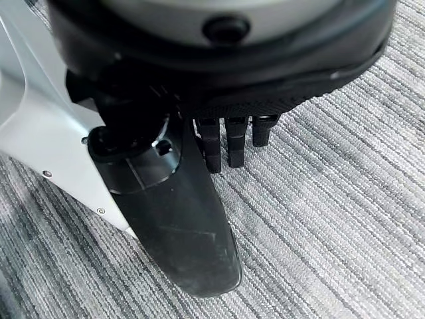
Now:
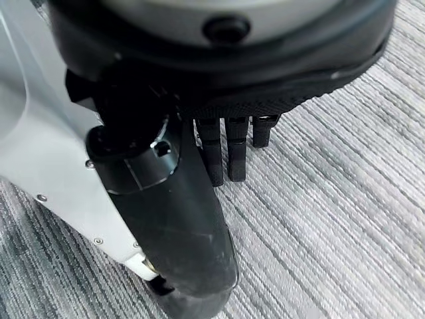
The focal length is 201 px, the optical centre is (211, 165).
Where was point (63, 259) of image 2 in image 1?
[73, 240]
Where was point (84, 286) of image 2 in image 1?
[94, 262]
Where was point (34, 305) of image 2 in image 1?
[50, 283]
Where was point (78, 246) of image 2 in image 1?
[85, 227]
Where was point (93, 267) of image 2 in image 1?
[101, 245]
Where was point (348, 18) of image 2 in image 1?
on the gripper
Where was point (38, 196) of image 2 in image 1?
[43, 172]
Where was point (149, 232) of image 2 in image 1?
on the gripper
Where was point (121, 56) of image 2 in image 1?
on the gripper
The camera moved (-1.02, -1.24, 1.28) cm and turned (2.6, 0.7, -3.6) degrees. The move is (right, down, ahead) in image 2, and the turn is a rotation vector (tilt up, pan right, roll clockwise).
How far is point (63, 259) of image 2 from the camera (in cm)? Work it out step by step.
In image 1: (73, 240)
Lens distortion: small
Without the rotation = (73, 240) rotated by (-2.6, -0.7, 3.6) degrees = (62, 242)
Disparity in y = 242 - 259 = -17 px
Pixels from centre = 242 - 165 = 77 px
Depth = (focal length · move down - pixels from centre · move ahead) / disparity = (201 · (-1.24) - 77 · 1.28) / (-17) = (-249.24 - 98.56) / (-17) = -347.8 / (-17) = 20.5 cm
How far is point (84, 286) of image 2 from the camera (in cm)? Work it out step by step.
In image 1: (94, 262)
Lens distortion: small
Without the rotation = (94, 262) rotated by (-2.6, -0.7, 3.6) degrees = (82, 266)
Disparity in y = 266 - 286 = -20 px
Pixels from centre = 266 - 165 = 101 px
Depth = (focal length · move down - pixels from centre · move ahead) / disparity = (201 · (-1.24) - 101 · 1.28) / (-20) = (-249.24 - 129.28) / (-20) = -378.52 / (-20) = 18.9 cm
